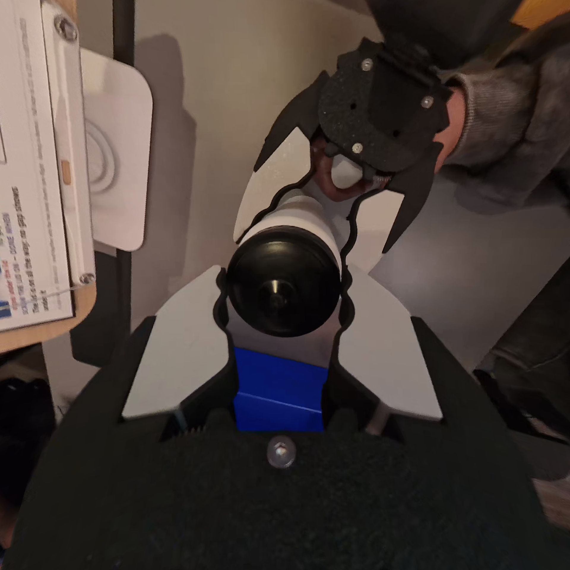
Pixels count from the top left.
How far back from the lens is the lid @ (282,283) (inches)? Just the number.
4.6
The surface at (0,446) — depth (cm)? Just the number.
77.6
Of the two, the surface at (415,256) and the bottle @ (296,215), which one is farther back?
surface at (415,256)
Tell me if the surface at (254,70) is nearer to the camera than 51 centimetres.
yes
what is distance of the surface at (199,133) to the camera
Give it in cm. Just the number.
29.5
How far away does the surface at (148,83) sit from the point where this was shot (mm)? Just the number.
279
